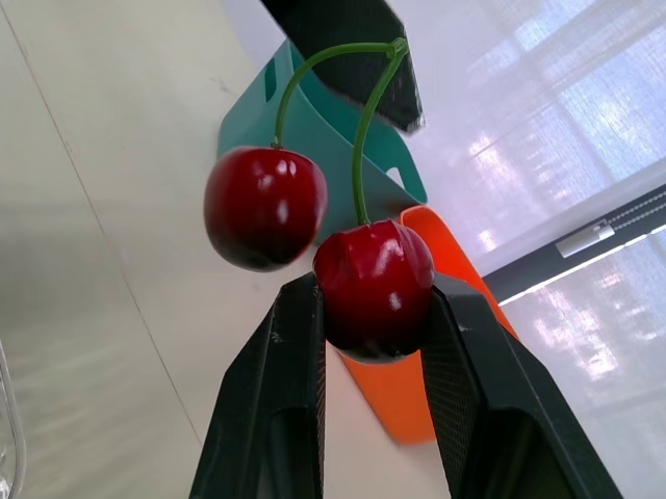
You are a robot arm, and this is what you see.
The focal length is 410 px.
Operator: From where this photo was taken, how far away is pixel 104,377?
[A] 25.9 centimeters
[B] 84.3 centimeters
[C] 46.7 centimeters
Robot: A
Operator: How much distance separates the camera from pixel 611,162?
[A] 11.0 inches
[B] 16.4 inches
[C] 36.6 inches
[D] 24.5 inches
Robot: D
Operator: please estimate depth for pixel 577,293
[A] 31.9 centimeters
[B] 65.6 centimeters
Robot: B
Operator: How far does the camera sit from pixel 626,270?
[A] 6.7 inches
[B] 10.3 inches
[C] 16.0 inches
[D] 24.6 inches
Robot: D
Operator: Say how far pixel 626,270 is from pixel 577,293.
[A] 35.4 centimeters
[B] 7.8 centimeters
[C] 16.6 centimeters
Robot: B
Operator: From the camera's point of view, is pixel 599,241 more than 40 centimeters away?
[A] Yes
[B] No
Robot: A
